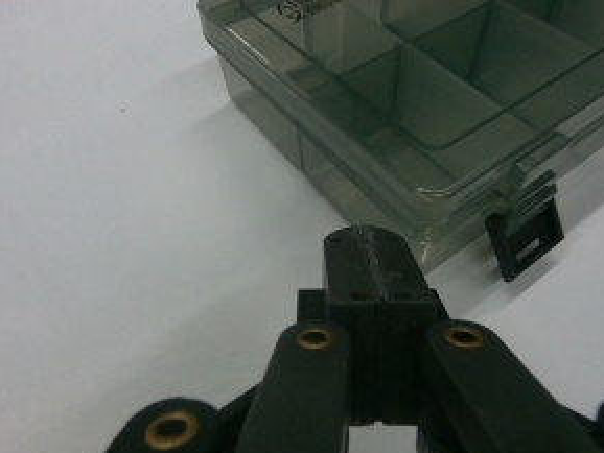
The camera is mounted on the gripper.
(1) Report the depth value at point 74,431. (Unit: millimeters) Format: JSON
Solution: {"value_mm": 138}
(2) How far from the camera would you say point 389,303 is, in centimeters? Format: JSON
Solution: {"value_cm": 7.6}
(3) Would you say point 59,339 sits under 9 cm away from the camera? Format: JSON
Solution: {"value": false}
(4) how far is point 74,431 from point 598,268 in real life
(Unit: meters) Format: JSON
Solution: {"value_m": 0.176}
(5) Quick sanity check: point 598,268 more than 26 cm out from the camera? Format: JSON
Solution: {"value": false}
